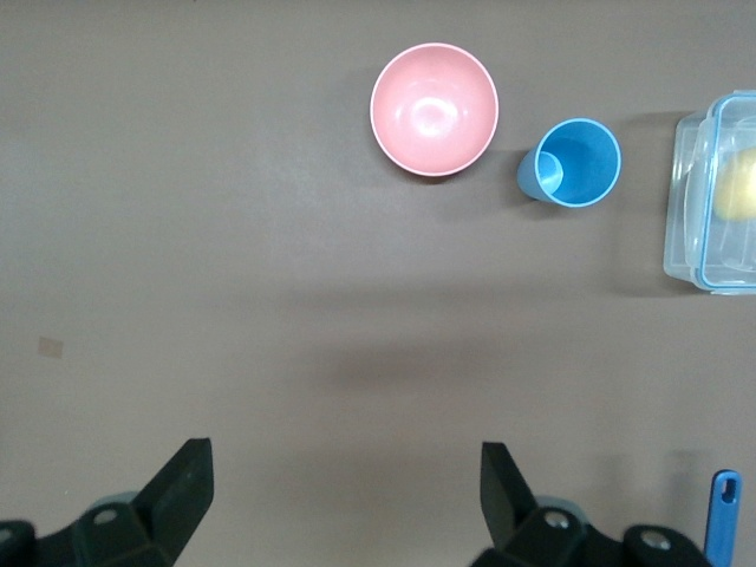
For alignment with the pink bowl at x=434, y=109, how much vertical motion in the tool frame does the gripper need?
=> up by 0.217 m
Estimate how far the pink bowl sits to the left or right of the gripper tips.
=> right by 0.075 m
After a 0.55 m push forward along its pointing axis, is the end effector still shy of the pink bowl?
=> no
